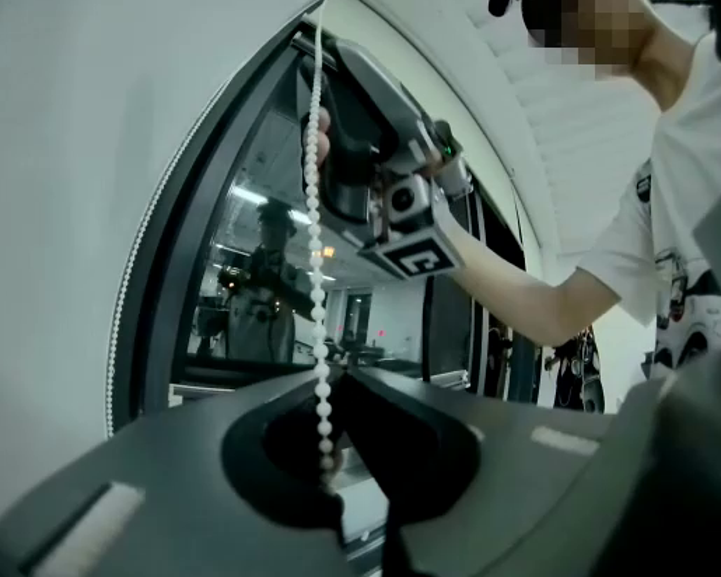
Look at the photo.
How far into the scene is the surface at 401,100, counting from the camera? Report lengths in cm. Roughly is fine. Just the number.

11

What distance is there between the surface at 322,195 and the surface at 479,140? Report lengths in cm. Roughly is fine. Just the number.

123

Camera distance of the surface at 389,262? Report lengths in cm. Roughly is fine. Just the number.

17

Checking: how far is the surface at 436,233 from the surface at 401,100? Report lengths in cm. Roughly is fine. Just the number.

9

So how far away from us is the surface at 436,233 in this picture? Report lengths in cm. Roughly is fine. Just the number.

13

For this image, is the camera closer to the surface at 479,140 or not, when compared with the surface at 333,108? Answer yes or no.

no

